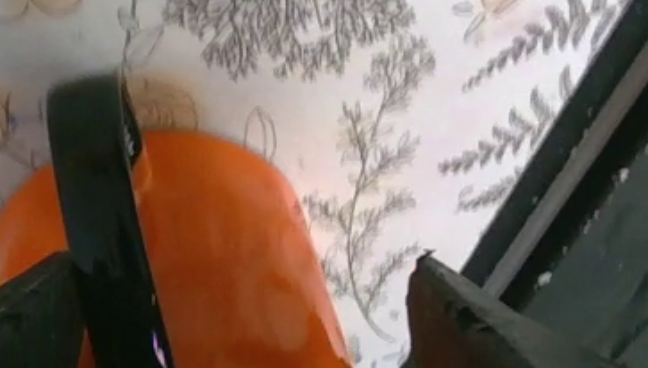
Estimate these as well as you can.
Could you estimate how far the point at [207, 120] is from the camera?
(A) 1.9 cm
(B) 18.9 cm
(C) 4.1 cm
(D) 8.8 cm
(B)
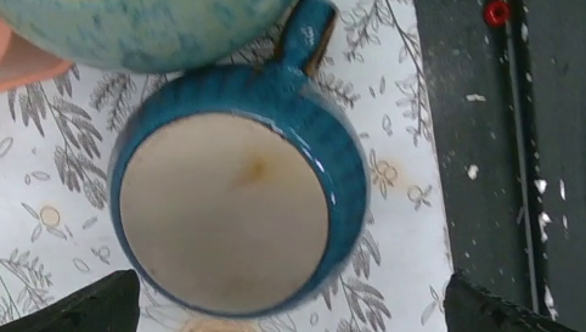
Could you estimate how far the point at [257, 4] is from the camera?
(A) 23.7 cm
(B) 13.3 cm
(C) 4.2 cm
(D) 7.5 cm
(B)
